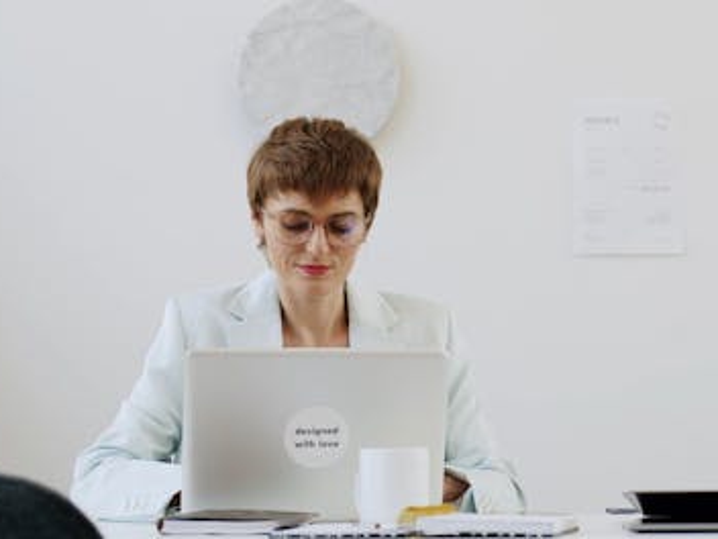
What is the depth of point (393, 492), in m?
2.508
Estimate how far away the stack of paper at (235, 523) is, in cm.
241.5
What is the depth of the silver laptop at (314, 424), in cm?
260.4
